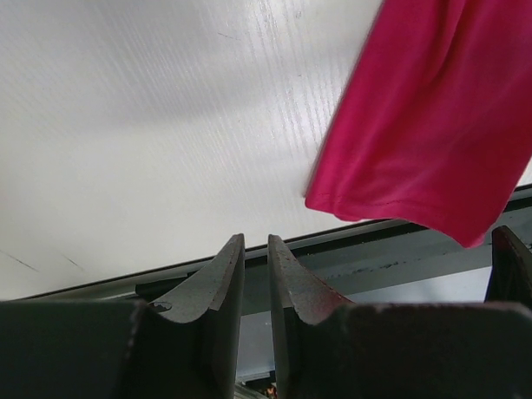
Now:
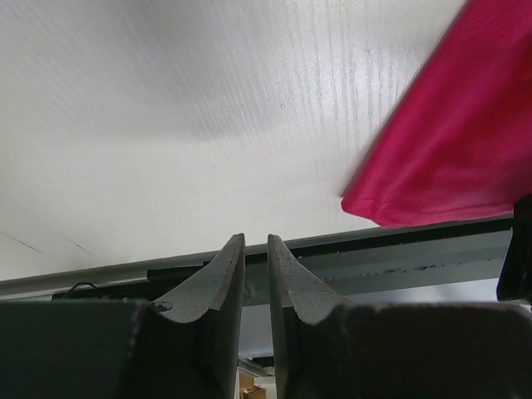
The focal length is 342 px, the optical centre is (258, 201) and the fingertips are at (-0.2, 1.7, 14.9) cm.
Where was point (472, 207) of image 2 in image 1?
[412, 198]
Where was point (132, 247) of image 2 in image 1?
[121, 260]
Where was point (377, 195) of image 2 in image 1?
[333, 190]
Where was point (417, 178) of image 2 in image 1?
[362, 171]
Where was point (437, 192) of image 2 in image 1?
[380, 184]
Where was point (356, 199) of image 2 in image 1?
[315, 194]
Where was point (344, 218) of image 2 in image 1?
[308, 214]
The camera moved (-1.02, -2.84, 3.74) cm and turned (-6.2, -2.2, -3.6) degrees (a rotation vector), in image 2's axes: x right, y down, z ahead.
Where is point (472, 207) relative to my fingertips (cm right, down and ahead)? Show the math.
Same point in image 1: (412, 198)
Lens distortion: small
With the camera's turn undone = (412, 198) rotated by (6.2, 2.2, 3.6) degrees = (430, 171)
Parallax in x = 430 - 472 = -42 px
Pixels from centre = 430 - 258 = 172 px
Depth = (focal length × move right - pixels from centre × move ahead) / parallax = (342 × (-1.02) - 172 × 3.74) / (-42) = (-348.84 - 643.28) / (-42) = -992.12 / (-42) = 23.6 cm
Right of the camera ≈ 15.0 cm
Down from the camera ≈ 0.4 cm
Offset = (right, down, depth) - fingertips = (15.0, 0.4, 23.6) - (-0.2, 1.7, 14.9) = (15.2, -1.3, 8.7) cm
Between the fingers? no
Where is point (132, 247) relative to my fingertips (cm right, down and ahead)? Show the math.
Same point in image 1: (121, 260)
Lens distortion: small
With the camera's turn undone = (121, 260) rotated by (6.2, 2.2, 3.6) degrees = (135, 214)
Parallax in y = 214 - 247 = -33 px
Pixels from centre = 214 - 201 = 13 px
Depth = (focal length × move down - pixels from centre × move ahead) / parallax = (342 × (-2.84) - 13 × 3.74) / (-33) = (-971.28 - 48.62) / (-33) = -1019.9 / (-33) = 30.9 cm
Right of the camera = (x - centre x) × depth / focal length = (132 - 258) × 30.9 / 342 = -11.4 cm
Down from the camera = (y - centre y) × depth / focal length = (247 - 201) × 30.9 / 342 = 4.2 cm
Offset = (right, down, depth) - fingertips = (-11.4, 4.2, 30.9) - (-0.2, 1.7, 14.9) = (-11.2, 2.5, 16.0) cm
Between the fingers? no
